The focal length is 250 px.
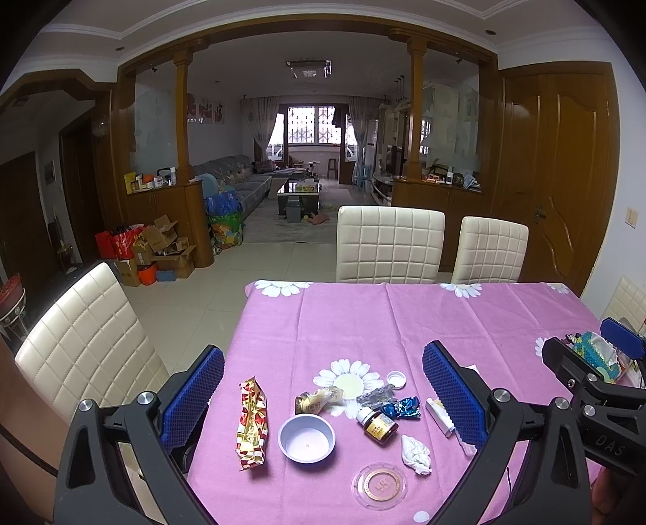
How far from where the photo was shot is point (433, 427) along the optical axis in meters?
0.356

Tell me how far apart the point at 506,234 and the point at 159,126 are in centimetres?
283.8

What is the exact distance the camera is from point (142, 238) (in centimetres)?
187.9

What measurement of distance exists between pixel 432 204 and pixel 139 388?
226.4 centimetres

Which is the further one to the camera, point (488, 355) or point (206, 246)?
point (206, 246)

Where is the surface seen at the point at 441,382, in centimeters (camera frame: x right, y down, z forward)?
(5.2, 4.8, 9.3)

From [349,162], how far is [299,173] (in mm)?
1459

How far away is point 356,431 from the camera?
1.185 feet

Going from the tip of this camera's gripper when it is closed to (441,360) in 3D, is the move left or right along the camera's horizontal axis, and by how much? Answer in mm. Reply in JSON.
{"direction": "right", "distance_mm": 51}

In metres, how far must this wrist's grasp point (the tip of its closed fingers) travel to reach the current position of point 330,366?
0.391

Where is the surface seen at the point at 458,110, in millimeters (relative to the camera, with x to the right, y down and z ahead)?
(1383, -1678, 1849)

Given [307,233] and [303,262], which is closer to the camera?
[303,262]

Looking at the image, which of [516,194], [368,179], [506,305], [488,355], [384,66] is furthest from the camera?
[368,179]

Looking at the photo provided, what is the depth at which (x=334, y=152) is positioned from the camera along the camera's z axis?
538.6 centimetres

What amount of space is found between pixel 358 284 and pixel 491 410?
0.687 meters

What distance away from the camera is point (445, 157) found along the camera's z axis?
2.094 metres

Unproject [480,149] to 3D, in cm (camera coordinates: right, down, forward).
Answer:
(150.0, -119.2, 180.4)

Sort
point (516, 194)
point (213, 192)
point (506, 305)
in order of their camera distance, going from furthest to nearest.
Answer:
point (213, 192) > point (516, 194) > point (506, 305)

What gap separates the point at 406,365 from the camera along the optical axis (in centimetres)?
48.6

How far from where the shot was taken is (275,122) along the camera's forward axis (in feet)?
16.252

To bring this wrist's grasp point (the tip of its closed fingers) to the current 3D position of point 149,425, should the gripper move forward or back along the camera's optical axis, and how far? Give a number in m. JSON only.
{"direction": "back", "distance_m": 0.076}

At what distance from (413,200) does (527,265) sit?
3.596 ft

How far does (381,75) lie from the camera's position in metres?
3.117

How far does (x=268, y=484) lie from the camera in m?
0.271

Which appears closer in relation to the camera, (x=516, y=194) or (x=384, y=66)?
(x=516, y=194)

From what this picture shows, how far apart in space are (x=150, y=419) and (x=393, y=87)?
534.6cm

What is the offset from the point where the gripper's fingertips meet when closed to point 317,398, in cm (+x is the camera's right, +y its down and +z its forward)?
(-0.9, 17.0, 24.3)
